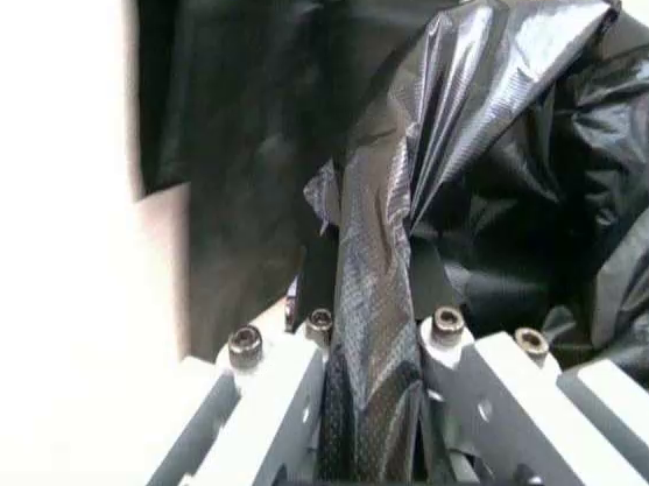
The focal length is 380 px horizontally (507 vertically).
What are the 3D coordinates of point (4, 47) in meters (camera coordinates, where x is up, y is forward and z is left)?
(0.089, 0.226, 0.194)

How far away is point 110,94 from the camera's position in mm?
262

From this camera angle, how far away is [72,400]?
309 mm

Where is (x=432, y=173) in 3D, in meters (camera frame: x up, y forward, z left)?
(0.015, 0.110, -0.032)

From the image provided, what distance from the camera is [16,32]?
227mm

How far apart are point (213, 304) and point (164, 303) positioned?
41 millimetres

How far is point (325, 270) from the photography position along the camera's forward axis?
0.111 m

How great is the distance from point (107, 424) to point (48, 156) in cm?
18.1

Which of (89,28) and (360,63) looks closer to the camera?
(89,28)

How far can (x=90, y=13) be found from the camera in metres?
0.243

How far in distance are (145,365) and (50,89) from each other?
18.2cm

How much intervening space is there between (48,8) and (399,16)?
259mm

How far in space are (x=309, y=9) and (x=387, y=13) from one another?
0.232 feet

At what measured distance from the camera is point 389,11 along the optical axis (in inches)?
12.61

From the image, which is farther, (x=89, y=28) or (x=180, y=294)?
(x=180, y=294)

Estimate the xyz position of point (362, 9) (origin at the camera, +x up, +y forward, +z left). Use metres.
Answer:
(0.146, 0.310, -0.033)

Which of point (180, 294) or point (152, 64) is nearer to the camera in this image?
point (152, 64)

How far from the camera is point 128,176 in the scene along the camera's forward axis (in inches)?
11.15

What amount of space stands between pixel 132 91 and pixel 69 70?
3.8cm

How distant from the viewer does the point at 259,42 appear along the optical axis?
0.260 m

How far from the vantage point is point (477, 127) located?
113 millimetres
